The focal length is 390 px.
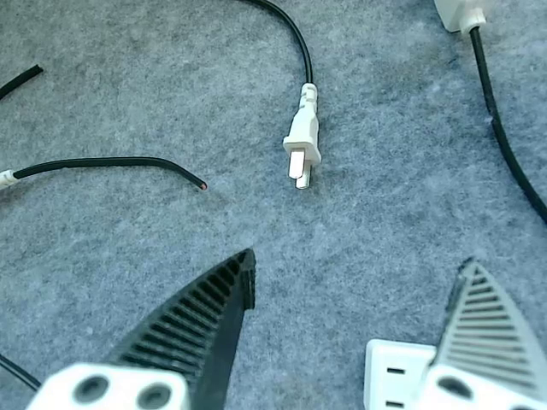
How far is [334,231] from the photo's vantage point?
182 mm

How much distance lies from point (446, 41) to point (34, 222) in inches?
9.56

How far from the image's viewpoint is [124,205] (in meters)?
0.212

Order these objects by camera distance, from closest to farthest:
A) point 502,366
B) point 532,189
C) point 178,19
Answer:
1. point 502,366
2. point 532,189
3. point 178,19

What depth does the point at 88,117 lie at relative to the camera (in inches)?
9.14

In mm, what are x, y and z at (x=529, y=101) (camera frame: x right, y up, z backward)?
(116, 48, -176)

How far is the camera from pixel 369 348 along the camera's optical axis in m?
0.161

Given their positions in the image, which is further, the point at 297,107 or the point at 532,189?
the point at 297,107

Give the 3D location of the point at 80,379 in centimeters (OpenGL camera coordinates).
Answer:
(-3.7, -3.3, -7.3)

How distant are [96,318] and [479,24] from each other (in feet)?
0.768

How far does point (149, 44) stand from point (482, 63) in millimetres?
183

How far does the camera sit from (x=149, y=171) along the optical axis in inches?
8.40

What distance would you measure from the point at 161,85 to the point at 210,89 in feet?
0.103

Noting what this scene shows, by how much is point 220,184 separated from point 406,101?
0.102 metres

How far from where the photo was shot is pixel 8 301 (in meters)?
0.214

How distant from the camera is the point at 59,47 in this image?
0.828 ft

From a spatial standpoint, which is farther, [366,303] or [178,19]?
[178,19]

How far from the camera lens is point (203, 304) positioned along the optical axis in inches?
3.96

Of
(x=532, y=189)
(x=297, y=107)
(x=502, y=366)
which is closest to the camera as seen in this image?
(x=502, y=366)

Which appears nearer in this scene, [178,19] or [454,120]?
[454,120]

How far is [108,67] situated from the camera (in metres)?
0.238

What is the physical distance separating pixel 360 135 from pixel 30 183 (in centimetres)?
19.3

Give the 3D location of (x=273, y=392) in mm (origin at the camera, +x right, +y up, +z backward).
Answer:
(0, -82, -171)
